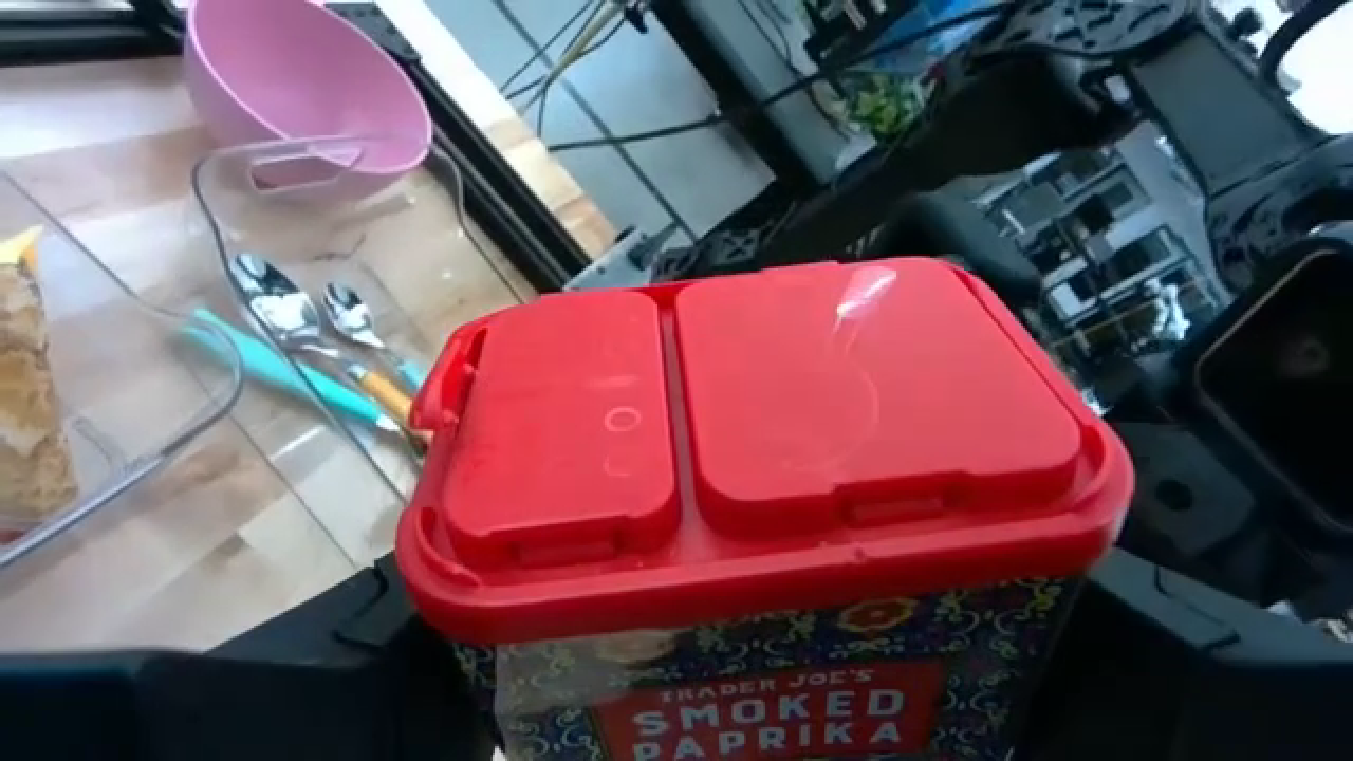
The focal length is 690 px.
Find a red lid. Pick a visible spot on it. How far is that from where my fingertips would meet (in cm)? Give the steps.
Where the fingertips would meet: pixel (745, 506), depth ≈ 11.0 cm
Red lid: pixel (800, 436), depth ≈ 6.1 cm
Ahead = object depth − fingertip depth = 6.1 − 11.0 = -4.9 cm
Right of the fingertips ≈ 0.0 cm
Down from the fingertips ≈ -1.5 cm
Total distance = √(ahead² + right² + down²) = √((-4.9)² + 0.0² + (-1.5)²) = 5.1 cm
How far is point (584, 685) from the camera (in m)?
0.065
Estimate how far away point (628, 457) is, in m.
0.062
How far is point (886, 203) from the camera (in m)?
0.466
